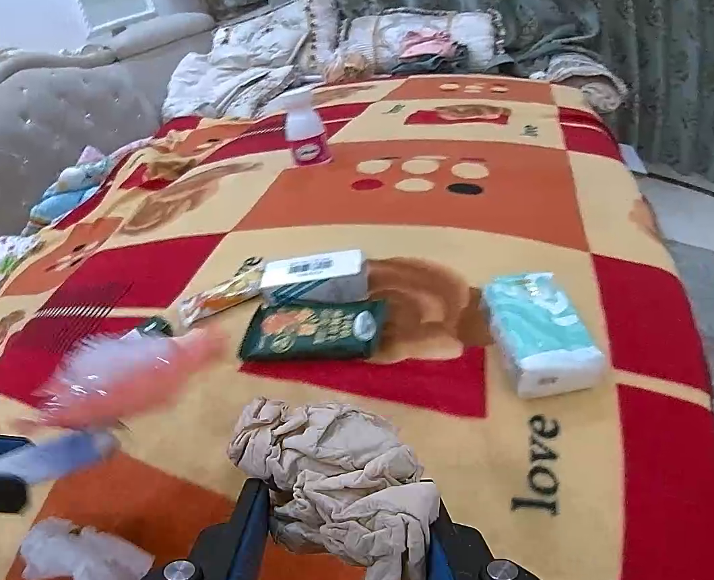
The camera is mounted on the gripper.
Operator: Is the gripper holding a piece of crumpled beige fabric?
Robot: Yes, a crumpled beige fabric is held between the gripper's jaws.
Operator: What depth would a depth sensor at the camera report for the green pouch at [315, 330]?
Robot: It's roughly 266 mm from the lens.
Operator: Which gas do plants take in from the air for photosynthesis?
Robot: Carbon dioxide
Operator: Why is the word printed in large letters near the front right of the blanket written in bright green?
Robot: The word is actually printed in a dark, nearly black color, not bright green.
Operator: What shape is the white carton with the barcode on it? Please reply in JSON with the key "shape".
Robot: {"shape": "rectangular box"}
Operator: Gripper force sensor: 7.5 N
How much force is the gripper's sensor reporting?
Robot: The gripper force sensor reports 7.5 N.
Operator: When you look at this picture and think about how far things are from the camera, which would you say is nearer, the small bottle at [305, 131] or the crumpled beige wad at [329, 448]?
Robot: The crumpled beige wad, by the look of it.
